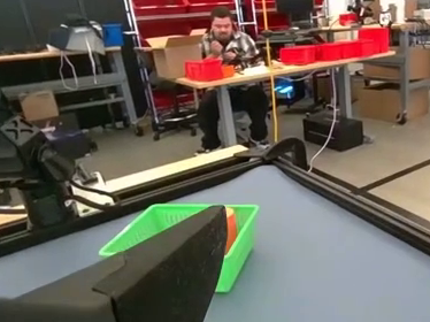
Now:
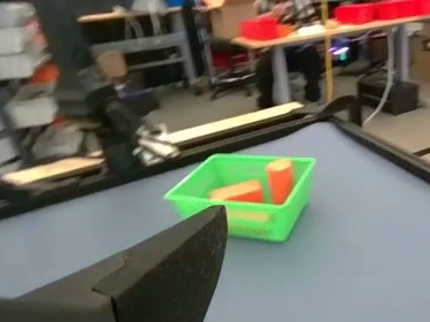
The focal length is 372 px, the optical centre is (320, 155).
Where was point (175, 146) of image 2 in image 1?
[112, 196]
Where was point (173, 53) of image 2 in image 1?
[112, 93]
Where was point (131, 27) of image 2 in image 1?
[66, 66]
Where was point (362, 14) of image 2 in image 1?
[306, 55]
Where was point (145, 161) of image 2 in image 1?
[78, 213]
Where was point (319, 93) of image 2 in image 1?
[266, 131]
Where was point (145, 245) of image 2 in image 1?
on the gripper
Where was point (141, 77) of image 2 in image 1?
[76, 118]
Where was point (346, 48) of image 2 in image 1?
[291, 87]
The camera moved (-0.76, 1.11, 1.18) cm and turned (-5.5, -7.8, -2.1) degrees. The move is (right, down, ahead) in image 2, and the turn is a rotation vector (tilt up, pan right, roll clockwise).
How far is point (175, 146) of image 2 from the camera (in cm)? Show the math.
Match in image 1: (112, 196)
Lens distortion: small
Corrected for the turn = (112, 196) rotated by (5.5, 7.8, 2.1) degrees = (174, 152)
Parallax in y = 152 − 146 = 6 px, too small to triangulate
Depth by eye ≈ 63.7 cm
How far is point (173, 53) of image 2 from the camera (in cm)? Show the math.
Match in image 1: (112, 93)
Lens distortion: small
Corrected for the turn = (112, 93) rotated by (5.5, 7.8, 2.1) degrees = (174, 54)
Parallax in x = 174 − 173 = 1 px, too small to triangulate
Depth by eye ≈ 396.2 cm
